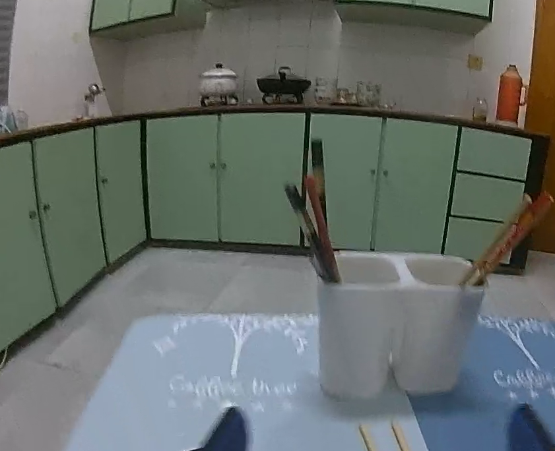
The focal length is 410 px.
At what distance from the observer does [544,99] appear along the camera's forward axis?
206.8 centimetres

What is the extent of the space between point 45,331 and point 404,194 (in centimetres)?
177.0

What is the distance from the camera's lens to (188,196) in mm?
2235

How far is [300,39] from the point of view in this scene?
2.361 meters

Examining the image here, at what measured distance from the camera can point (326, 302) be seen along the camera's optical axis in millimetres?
329

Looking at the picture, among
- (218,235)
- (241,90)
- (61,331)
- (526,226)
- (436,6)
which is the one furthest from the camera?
(241,90)

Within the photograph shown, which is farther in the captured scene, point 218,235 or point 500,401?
point 218,235

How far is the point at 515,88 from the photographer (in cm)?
176.7

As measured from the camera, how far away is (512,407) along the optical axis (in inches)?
12.41

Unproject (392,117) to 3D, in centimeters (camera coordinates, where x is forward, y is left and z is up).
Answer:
(184.7, -52.3, 53.5)

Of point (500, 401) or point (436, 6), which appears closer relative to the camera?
point (500, 401)

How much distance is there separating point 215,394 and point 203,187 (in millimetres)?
1901

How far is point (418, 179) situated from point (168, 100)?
1.763m

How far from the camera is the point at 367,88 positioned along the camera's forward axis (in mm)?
1951

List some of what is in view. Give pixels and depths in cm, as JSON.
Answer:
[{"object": "white two-cup holder", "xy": [397, 328], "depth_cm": 33.6}]

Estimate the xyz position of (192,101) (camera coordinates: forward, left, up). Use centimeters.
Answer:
(262.4, 60.2, 84.0)

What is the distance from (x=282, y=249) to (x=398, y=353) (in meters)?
1.833

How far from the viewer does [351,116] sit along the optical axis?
6.222 ft
